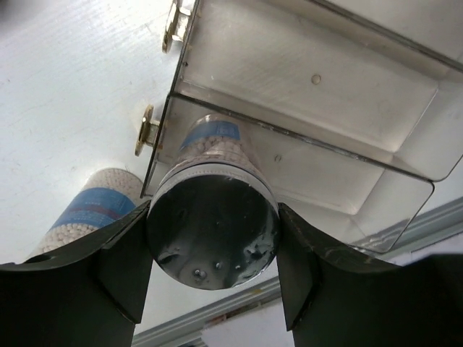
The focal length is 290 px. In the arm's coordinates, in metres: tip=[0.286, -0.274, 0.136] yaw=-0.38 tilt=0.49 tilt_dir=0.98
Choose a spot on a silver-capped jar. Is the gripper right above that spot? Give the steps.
Silver-capped jar: at (213, 216)
Where the gripper would land: (215, 208)
Offset right in the picture ≈ -0.004 m
Offset up in the picture ≈ 0.012 m (as if seen from straight overhead; perspective puts the point's pixel below the landing spot)
Picture right, in the arm's axes = (cos(yaw), sin(yaw)) = (cos(-0.38), sin(-0.38)) = (0.929, -0.371)
Picture up, in the arm's axes = (-sin(yaw), cos(yaw)) = (0.371, 0.929)
Move = offset right × picture right + offset up × picture up = -0.004 × (0.929, -0.371) + 0.012 × (0.371, 0.929) = (0.001, 0.013) m
Target = tip + move = (0.286, -0.274) + (0.001, 0.013) = (0.287, -0.261) m
Distance to move = √(0.001² + 0.013²) = 0.013 m
Lined up (within 0.02 m)? 0.013 < 0.02, so yes
